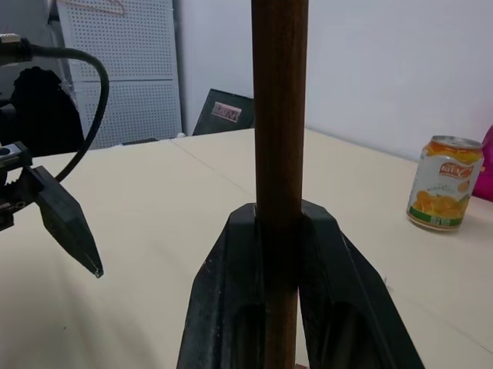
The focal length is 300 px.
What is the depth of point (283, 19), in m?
0.07
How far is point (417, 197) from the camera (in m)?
0.38
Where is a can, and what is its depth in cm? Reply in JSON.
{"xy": [444, 182], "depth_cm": 35.0}
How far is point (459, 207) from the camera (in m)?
0.35
